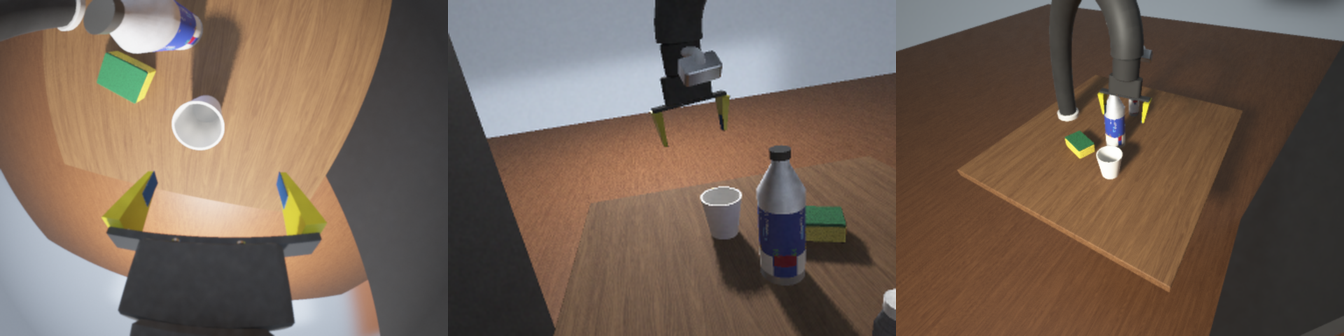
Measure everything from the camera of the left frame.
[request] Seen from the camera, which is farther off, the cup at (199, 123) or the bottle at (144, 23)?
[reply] the cup
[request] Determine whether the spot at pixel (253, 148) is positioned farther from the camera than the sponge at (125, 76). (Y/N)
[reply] Y
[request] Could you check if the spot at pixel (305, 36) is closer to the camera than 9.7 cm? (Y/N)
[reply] N
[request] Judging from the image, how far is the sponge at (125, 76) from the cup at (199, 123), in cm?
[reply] around 16.4 cm
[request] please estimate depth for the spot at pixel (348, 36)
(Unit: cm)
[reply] around 21.3 cm
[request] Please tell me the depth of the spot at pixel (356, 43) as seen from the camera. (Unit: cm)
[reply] around 21.6 cm
